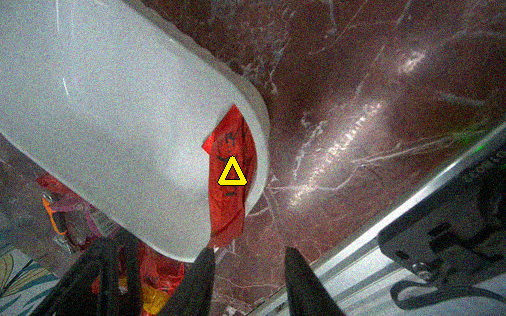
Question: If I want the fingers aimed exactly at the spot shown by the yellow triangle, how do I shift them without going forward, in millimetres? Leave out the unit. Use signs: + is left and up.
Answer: (+12, +25)

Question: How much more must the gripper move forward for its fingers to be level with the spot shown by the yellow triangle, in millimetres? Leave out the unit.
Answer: 42

